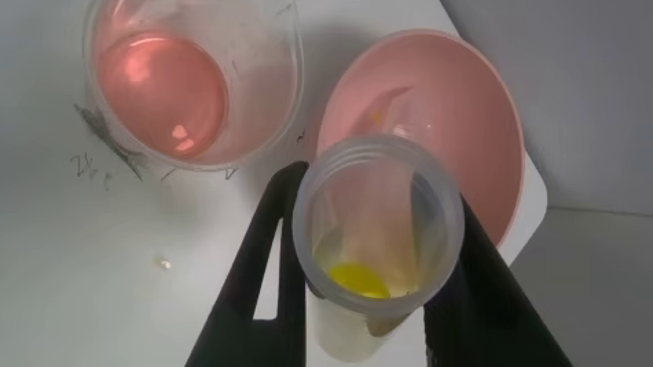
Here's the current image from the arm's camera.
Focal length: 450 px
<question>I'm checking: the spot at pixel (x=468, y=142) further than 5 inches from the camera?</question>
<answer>Yes</answer>
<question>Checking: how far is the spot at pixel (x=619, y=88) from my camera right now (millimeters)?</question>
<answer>301 millimeters</answer>
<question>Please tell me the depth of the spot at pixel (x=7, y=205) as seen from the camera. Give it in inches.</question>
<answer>8.7 inches</answer>
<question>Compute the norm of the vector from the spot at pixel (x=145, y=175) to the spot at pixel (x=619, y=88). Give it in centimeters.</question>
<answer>30.8 centimeters</answer>
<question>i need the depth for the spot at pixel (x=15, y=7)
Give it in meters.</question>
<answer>0.223 meters</answer>
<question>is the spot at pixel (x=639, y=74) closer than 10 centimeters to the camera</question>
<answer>No</answer>
